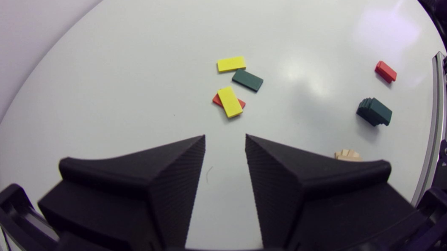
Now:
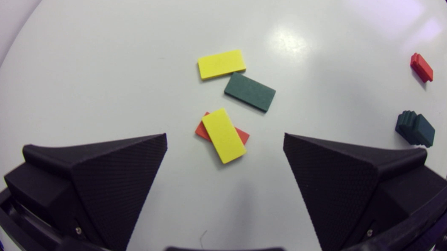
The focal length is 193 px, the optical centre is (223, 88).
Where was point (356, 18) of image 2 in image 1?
[327, 38]
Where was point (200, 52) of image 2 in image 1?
[218, 57]
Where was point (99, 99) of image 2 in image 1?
[148, 80]
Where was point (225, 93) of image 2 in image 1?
[232, 80]
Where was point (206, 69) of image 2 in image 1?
[222, 66]
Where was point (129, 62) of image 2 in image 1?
[172, 59]
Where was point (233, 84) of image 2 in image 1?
[237, 75]
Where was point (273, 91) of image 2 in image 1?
[262, 79]
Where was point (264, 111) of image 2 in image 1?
[256, 91]
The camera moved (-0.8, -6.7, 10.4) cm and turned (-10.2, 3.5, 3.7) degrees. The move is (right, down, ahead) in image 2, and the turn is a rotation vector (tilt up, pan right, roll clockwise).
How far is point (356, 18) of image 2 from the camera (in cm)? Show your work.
Match in image 1: (327, 38)
Lens distortion: too large to triangulate
Estimated depth ~ 19.7 cm
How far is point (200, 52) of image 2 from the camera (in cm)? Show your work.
Match in image 1: (218, 57)
Lens distortion: small
Without the rotation = (218, 57) rotated by (10.2, -3.5, -3.7) degrees = (202, 21)
Parallax in y = 21 - 52 = -31 px
Pixels from centre = 21 - 88 = -67 px
Depth = (focal length * move down - pixels from centre * move ahead) / parallax = (193 * (-6.7) - (-67) * 10.4) / (-31) = (-1293.1 - (-696.8)) / (-31) = -596.3 / (-31) = 19.2 cm
